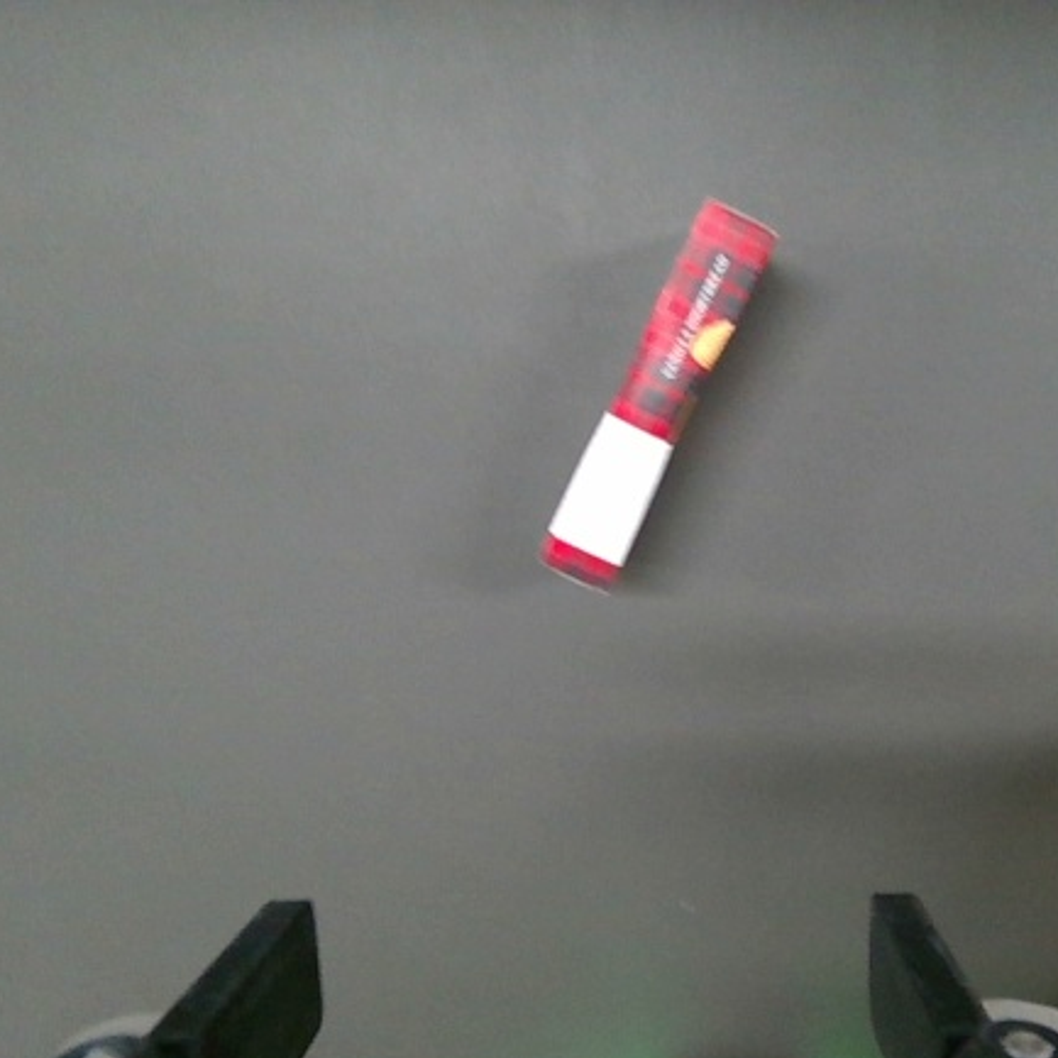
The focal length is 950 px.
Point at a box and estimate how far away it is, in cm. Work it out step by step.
Location: (660, 389)
Edge pixels: (569, 578), (744, 215)
Size in pixels = √((744 − 569)² + (578 − 215)²) = 403 px
Actual size ≈ 21.4 cm
Depth = focal length × actual size / size in pixels = 950 × 21.4 / 403 = 50.4 cm
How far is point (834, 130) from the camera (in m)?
0.560
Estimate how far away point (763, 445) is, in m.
0.606
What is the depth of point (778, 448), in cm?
60.6
